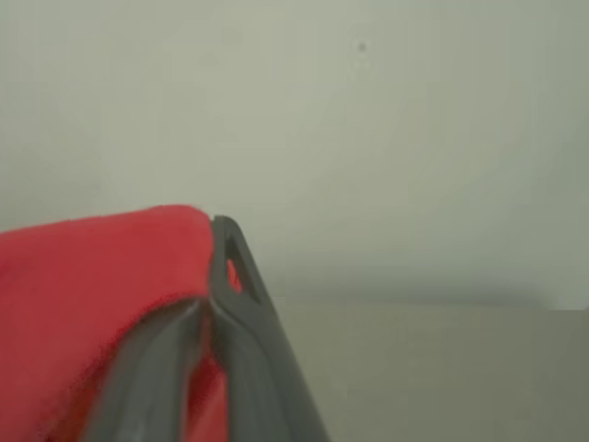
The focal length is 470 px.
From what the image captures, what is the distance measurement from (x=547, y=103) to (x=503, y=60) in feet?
0.305

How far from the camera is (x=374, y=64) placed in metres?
0.419

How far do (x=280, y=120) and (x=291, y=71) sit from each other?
0.147 ft

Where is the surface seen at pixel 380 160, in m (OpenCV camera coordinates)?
(0.086, -0.062, 0.498)

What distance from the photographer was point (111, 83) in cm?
34.1

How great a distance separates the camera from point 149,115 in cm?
36.7

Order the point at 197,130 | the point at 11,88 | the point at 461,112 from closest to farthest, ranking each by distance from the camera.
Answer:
the point at 11,88
the point at 197,130
the point at 461,112

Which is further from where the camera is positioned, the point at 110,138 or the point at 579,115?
the point at 579,115

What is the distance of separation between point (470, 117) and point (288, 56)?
0.219m

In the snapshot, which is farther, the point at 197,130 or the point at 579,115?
the point at 579,115

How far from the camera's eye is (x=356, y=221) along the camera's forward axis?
21.57 inches

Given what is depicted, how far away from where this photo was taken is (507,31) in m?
0.448

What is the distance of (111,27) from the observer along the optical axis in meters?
0.317

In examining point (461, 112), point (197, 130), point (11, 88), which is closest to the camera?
point (11, 88)

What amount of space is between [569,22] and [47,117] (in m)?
0.469

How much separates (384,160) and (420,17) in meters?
0.144

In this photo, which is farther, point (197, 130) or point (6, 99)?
point (197, 130)

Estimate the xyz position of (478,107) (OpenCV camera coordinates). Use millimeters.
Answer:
(182, -114, 498)

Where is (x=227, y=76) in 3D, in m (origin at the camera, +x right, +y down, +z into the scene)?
(-0.054, -0.116, 0.372)

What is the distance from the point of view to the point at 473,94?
483 mm

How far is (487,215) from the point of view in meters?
0.626

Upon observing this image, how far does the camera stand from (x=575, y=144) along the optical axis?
0.588 meters

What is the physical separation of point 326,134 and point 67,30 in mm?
239
